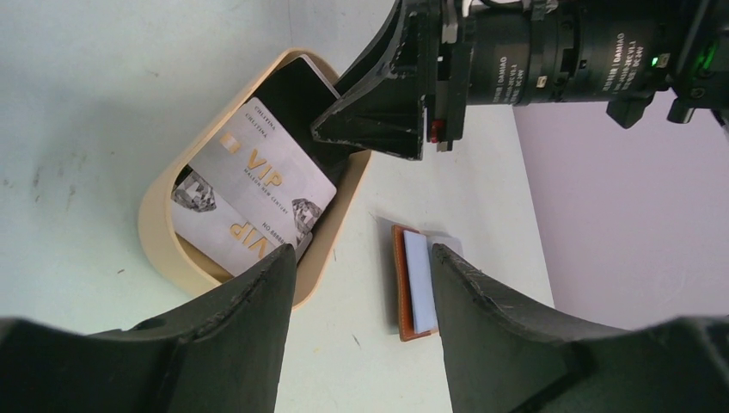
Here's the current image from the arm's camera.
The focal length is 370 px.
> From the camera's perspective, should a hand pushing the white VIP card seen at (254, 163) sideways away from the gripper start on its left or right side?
right
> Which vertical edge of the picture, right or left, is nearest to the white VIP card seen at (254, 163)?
left
